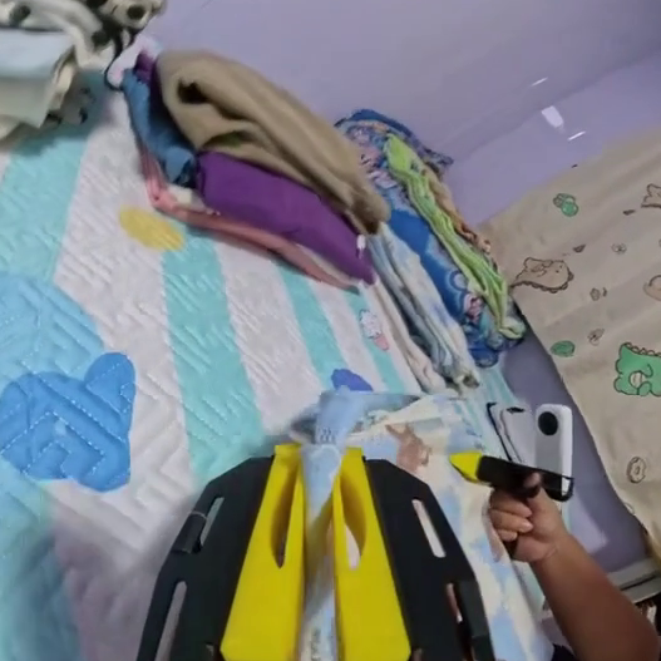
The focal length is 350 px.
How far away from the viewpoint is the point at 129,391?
14.2 centimetres

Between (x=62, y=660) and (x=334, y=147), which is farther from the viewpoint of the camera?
(x=334, y=147)

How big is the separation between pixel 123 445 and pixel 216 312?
0.393ft

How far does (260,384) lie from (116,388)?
9.3cm

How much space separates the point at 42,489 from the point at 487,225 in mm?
1406

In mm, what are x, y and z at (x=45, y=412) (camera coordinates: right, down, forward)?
(-109, 22, 107)

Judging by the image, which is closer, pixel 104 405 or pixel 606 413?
pixel 104 405

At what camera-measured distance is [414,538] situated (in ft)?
0.245

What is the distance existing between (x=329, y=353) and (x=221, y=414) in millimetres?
156

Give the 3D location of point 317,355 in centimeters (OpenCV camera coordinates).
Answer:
(-1.0, 2.1, 29.9)

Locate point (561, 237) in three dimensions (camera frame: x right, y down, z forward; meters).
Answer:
(0.766, -0.367, 1.077)

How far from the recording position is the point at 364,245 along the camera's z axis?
463mm

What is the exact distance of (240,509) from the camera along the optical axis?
0.083 m

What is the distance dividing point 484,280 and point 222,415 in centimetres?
79.7

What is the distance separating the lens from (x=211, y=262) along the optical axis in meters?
0.264

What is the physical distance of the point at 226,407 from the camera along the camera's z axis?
0.181m

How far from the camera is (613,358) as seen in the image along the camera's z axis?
2.827ft

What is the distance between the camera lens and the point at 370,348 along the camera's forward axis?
1.350 ft

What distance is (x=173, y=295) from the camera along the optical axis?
20.7 centimetres

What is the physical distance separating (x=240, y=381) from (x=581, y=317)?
111.9 cm

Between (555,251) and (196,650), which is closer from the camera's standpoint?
(196,650)

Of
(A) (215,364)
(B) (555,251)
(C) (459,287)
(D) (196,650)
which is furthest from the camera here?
(B) (555,251)

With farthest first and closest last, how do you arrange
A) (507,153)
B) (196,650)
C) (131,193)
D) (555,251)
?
(507,153) → (555,251) → (131,193) → (196,650)
